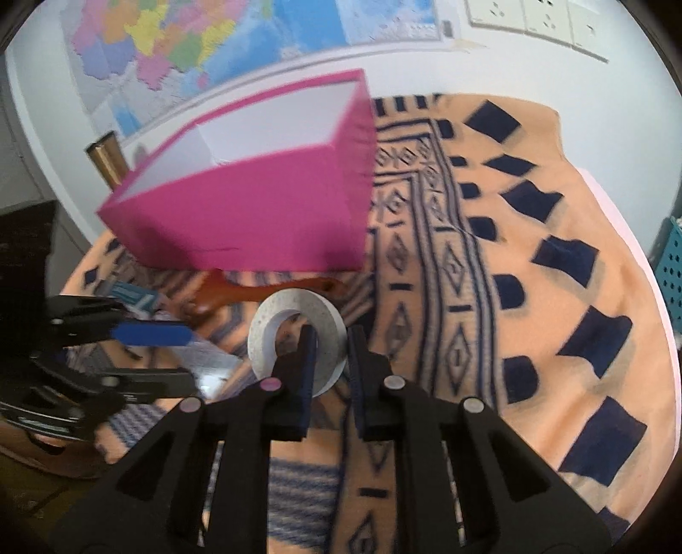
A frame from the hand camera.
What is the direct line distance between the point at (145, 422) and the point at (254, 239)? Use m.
approx. 0.179 metres

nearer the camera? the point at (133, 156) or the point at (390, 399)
the point at (390, 399)

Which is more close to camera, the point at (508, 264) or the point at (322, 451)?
the point at (322, 451)

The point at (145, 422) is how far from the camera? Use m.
approx. 0.144 metres

